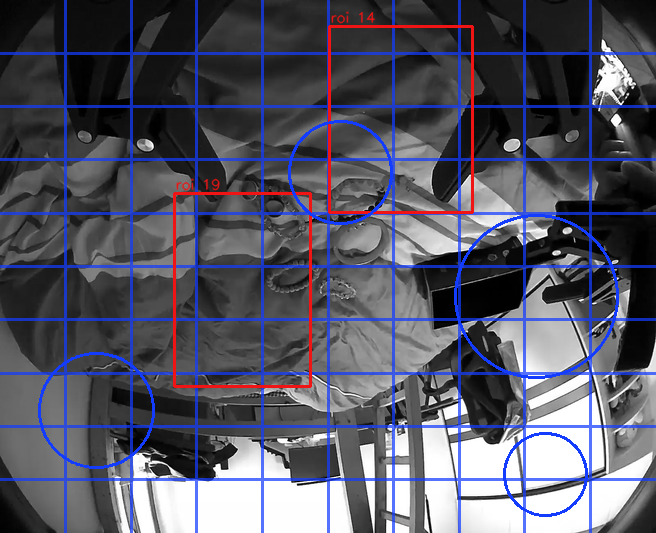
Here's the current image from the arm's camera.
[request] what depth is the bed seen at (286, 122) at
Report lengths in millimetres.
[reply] 174 millimeters
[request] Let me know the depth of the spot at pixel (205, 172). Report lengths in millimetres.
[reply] 88 millimeters
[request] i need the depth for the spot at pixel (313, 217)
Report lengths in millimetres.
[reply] 274 millimeters
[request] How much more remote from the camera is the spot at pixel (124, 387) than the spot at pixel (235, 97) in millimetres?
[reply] 568 millimeters
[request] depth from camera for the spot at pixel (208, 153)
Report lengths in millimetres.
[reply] 90 millimeters
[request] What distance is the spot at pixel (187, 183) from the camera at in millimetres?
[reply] 198 millimeters
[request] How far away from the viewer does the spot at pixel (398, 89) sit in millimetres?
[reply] 162 millimeters
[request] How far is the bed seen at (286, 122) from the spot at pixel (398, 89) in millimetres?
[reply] 95 millimeters
